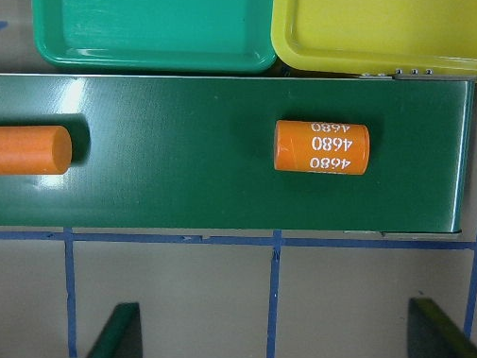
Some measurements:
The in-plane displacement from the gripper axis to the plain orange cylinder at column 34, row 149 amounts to 0.195m left and 0.034m up.
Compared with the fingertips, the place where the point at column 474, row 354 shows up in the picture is lower.
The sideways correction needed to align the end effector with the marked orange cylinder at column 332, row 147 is 0.071m right.
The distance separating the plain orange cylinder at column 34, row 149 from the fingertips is 0.308m.
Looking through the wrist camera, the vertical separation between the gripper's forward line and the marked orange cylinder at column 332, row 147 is 0.036m up.
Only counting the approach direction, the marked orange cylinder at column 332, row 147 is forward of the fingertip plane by 0.236m.
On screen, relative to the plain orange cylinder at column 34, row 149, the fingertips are lower.
